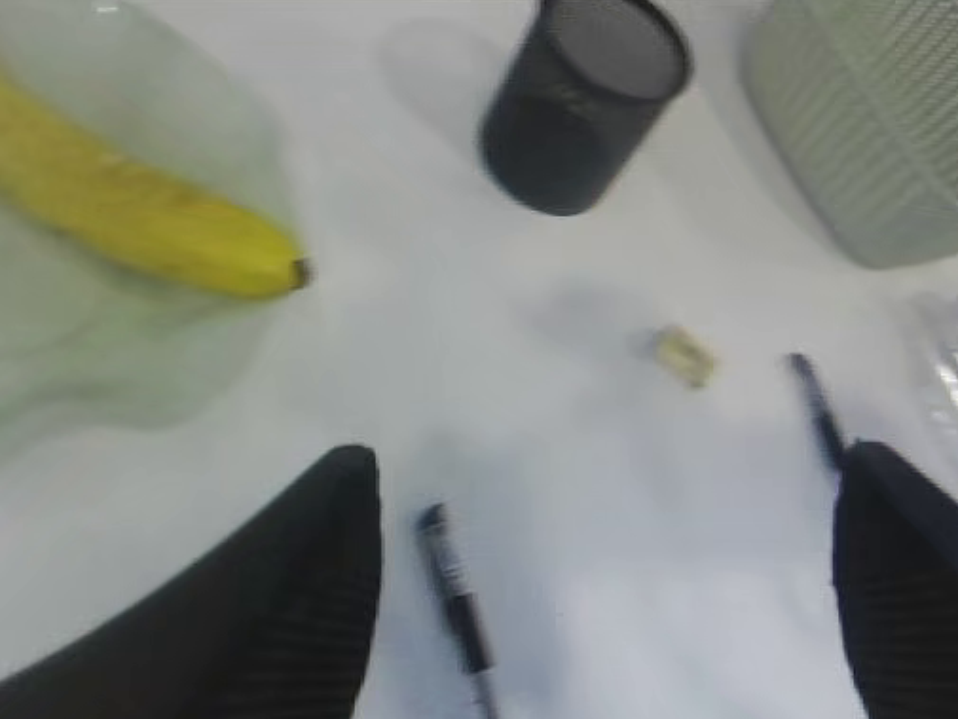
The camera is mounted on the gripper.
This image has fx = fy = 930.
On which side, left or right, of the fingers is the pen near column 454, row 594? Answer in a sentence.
Horizontally, the pen near column 454, row 594 is offset from the gripper to the left.
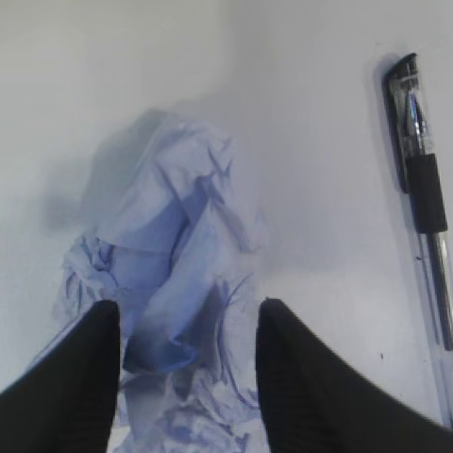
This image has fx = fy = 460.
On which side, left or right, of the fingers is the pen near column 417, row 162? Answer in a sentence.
Horizontally, the pen near column 417, row 162 is offset from the gripper to the right.
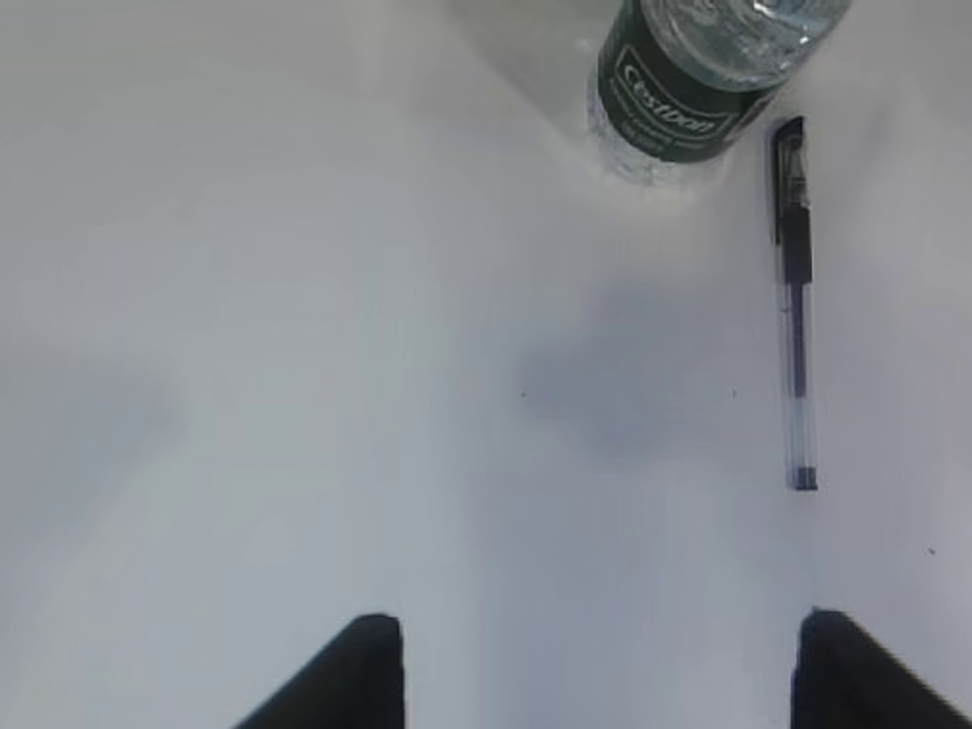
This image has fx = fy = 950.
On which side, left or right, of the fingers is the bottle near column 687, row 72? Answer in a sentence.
Horizontally, the bottle near column 687, row 72 is offset from the gripper to the right.
